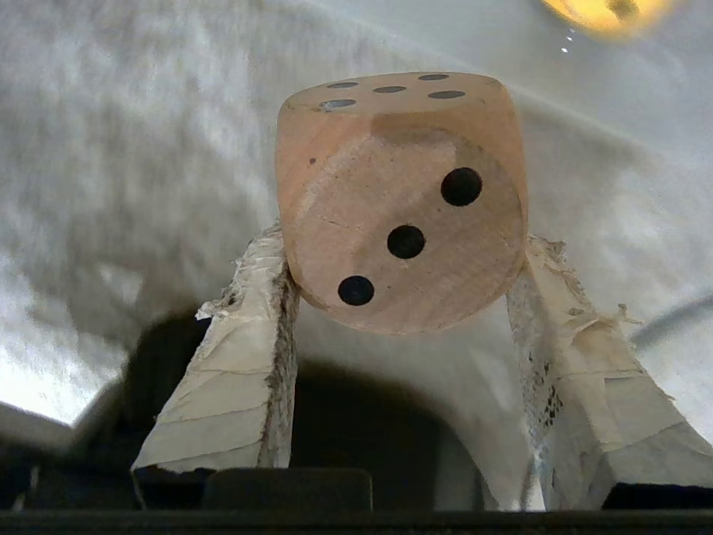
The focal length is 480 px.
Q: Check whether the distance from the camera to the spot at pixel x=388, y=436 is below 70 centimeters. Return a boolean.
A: true
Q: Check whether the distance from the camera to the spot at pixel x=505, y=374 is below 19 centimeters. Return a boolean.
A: false
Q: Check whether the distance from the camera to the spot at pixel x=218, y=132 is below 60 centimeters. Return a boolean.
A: true
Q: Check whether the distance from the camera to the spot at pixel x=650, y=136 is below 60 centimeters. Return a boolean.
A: true
